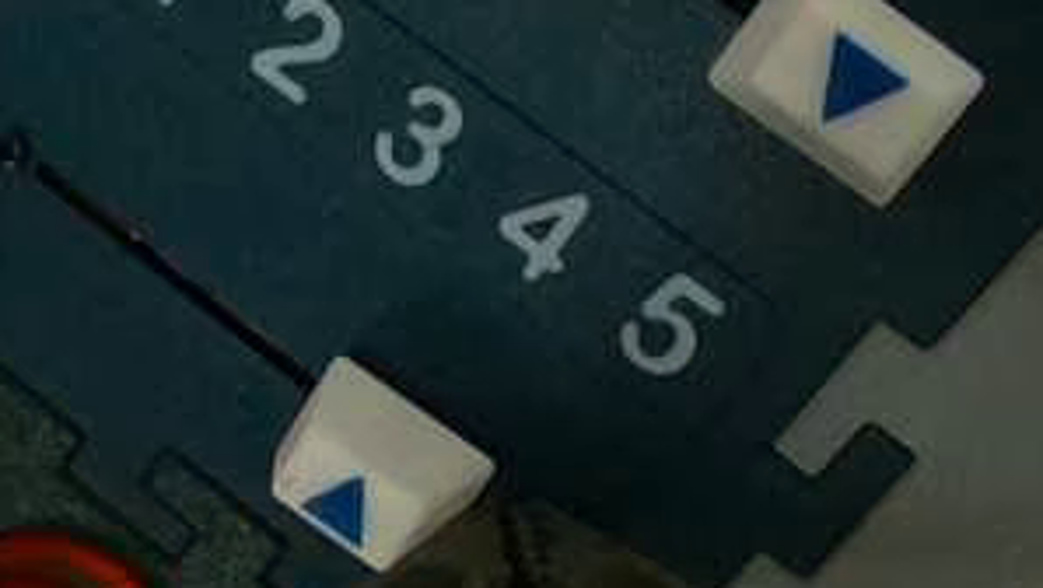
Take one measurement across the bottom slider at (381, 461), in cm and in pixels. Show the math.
Actual size ≈ 1.5 cm
Endpoints: (329, 536), (420, 408)
Size in the image = sqrt((420 - 329)^2 + (536 - 408)^2) = 157 px
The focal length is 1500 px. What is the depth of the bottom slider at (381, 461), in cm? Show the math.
Distance = focal length * actual size / size in the image = 1500 * 1.5 / 157 = 14.3 cm
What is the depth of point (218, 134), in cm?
15.0
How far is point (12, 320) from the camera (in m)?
0.16
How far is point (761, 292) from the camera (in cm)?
13.9
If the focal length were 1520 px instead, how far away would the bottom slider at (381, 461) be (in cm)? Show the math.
Distance = focal length * actual size / size in the image = 1520 * 1.5 / 157 = 14.5 cm
